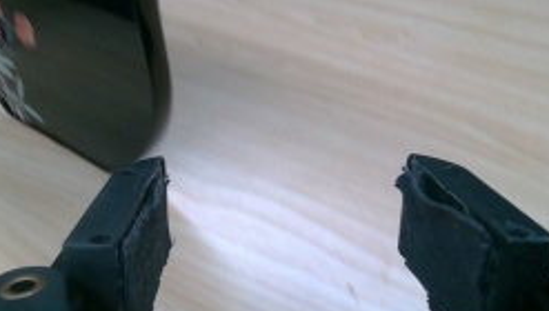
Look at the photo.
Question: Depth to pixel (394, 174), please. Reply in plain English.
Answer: Maybe 27.4 cm.

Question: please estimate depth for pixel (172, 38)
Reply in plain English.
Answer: I'd say 37.2 cm.

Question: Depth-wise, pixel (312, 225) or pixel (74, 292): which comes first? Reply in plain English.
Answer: It looks like pixel (74, 292) is nearer.

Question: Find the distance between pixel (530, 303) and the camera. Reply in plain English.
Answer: Somewhere near 7.2 cm.

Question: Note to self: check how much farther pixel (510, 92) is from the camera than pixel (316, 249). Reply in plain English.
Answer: 7.1 cm farther.

